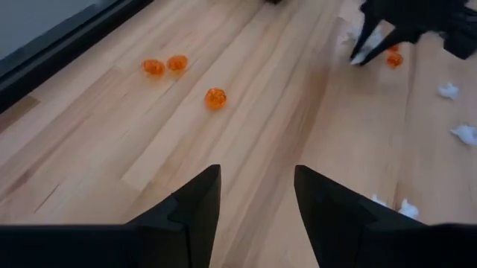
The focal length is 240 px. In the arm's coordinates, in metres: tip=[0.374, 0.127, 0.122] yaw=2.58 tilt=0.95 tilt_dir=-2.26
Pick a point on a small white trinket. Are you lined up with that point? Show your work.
Small white trinket: at (408, 207)
Where the gripper would land, going straight down: (227, 235)
Gap right in the image ~ 0.189 m
Gap up in the image ~ 0.032 m
Image right, in the arm's axes = (cos(yaw), sin(yaw)) = (cos(2.58), sin(2.58)) = (-0.846, 0.533)
Image up, in the arm's axes = (-sin(yaw), cos(yaw)) = (-0.533, -0.846)
Move = gap right * image right + gap up * image up = 0.189 * (-0.846, 0.533) + 0.032 * (-0.533, -0.846) = (-0.177, 0.074) m
New position = tip + move = (0.374, 0.127) + (-0.177, 0.074) = (0.197, 0.201) m
Length of the move = sqrt((-0.177)**2 + 0.074**2) = 0.192 m
Lined up (within 0.02 m)? 0.192 >= 0.02, so no
